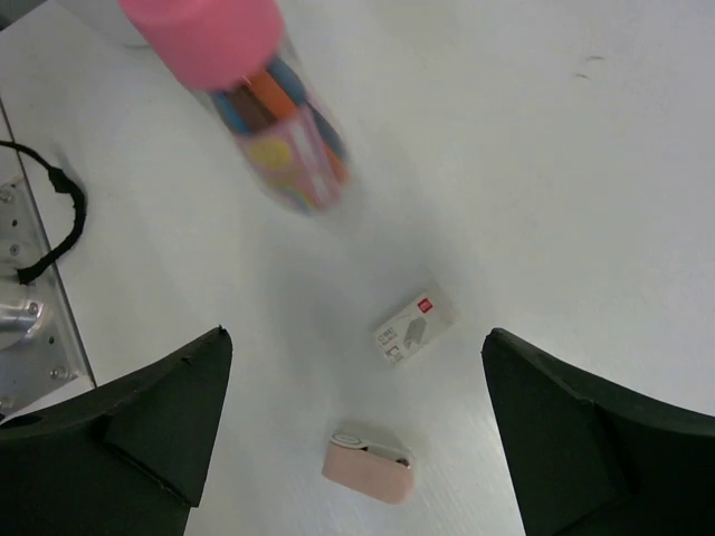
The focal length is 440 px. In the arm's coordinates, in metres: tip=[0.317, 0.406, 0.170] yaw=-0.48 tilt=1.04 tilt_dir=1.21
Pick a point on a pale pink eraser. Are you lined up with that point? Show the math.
Pale pink eraser: at (385, 480)
Spot straight below the gripper: (408, 343)
Error right in the picture ≈ -0.015 m
Error up in the picture ≈ -0.088 m
Picture right, in the arm's axes = (cos(yaw), sin(yaw)) = (cos(-0.48), sin(-0.48)) = (0.887, -0.462)
Picture up, in the arm's axes = (-sin(yaw), cos(yaw)) = (0.462, 0.887)
Move = error right × picture right + error up × picture up = -0.015 × (0.887, -0.462) + (-0.088) × (0.462, 0.887) = (-0.054, -0.071) m
Goal = tip + move = (0.317, 0.406) + (-0.054, -0.071) = (0.263, 0.335) m
Distance to move = √((-0.054)² + (-0.071)²) = 0.089 m
Lined up (within 0.02 m)? 0.089 ≥ 0.02, so no
